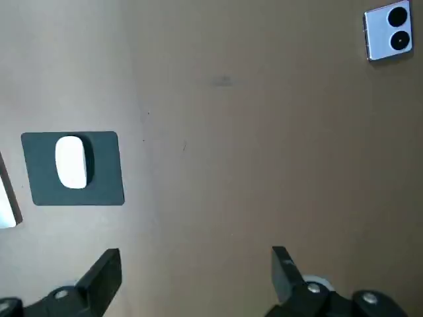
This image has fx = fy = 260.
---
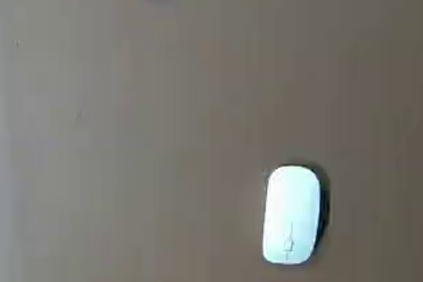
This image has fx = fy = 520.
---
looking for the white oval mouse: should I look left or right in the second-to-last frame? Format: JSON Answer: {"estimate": "left"}
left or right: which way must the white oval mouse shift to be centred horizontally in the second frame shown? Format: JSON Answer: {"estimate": "left"}
